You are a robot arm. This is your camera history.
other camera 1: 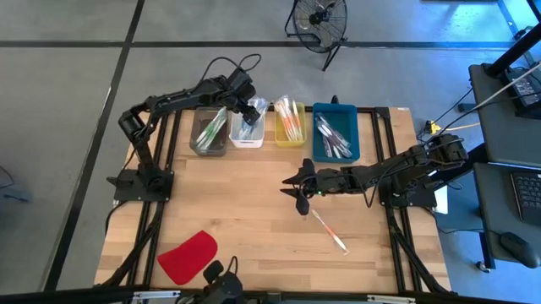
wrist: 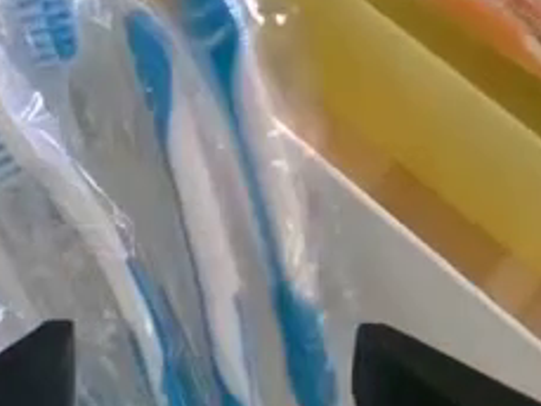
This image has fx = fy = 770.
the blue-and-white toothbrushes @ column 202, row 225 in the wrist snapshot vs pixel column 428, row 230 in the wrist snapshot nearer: blue-and-white toothbrushes @ column 202, row 225 in the wrist snapshot
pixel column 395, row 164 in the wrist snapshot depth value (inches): 9.8
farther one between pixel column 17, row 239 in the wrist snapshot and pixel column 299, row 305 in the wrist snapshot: pixel column 299, row 305 in the wrist snapshot
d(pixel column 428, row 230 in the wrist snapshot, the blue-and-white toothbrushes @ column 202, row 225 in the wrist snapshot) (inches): 4.6
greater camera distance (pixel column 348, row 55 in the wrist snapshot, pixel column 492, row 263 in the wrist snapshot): pixel column 492, row 263 in the wrist snapshot
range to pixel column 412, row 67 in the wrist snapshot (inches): 7.8
